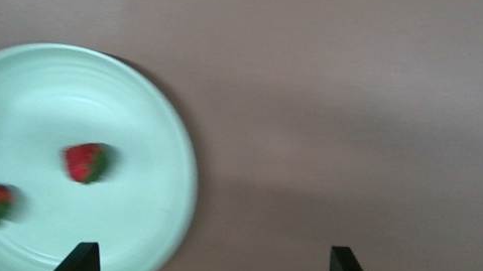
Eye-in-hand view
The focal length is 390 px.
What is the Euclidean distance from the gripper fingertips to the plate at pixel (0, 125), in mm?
229
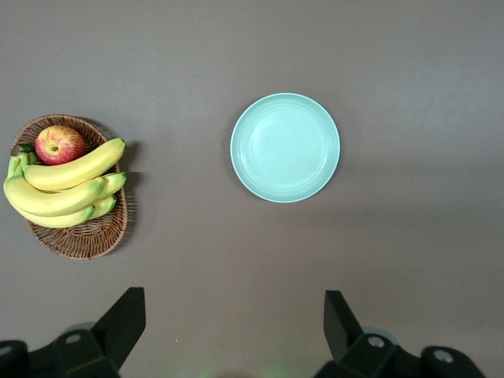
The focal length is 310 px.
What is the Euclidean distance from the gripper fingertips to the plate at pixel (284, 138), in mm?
443
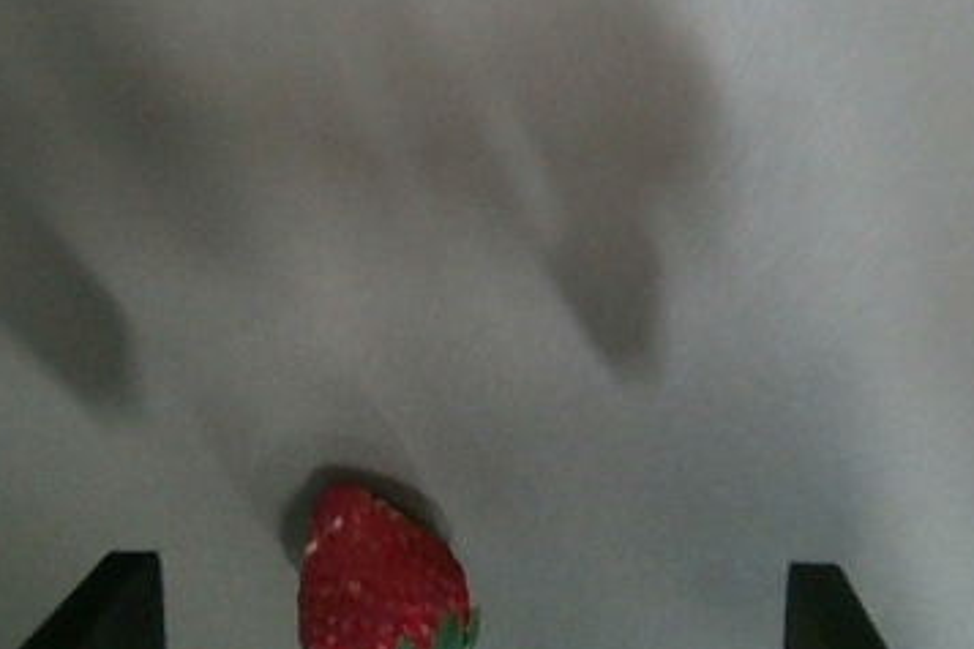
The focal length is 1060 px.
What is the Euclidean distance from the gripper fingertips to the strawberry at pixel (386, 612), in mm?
17
